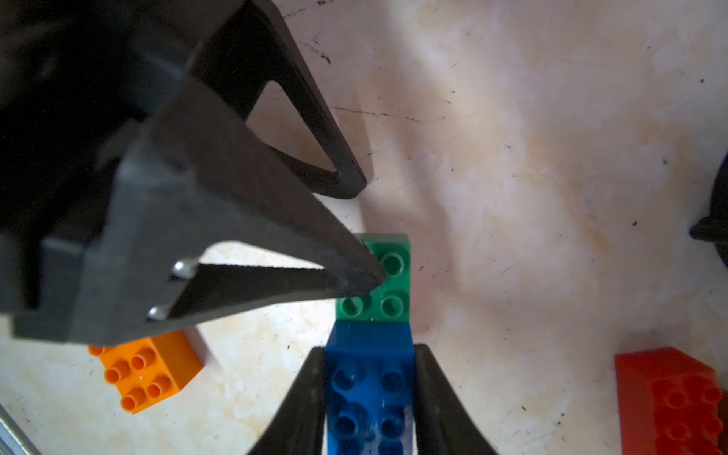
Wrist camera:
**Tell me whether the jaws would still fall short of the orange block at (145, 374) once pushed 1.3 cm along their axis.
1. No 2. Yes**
2.

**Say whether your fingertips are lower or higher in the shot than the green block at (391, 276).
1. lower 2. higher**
1.

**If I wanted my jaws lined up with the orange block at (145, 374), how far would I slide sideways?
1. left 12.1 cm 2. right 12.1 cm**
1.

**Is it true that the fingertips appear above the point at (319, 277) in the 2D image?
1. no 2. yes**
1.

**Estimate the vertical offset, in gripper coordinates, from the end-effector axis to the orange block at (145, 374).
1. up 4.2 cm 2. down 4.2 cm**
2.

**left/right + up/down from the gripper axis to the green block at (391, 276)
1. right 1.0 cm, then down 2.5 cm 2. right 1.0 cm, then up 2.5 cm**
2.

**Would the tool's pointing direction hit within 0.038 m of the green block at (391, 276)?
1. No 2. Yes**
2.

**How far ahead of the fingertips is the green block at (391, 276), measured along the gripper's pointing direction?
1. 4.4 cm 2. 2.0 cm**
2.

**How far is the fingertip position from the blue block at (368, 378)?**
1.0 cm.

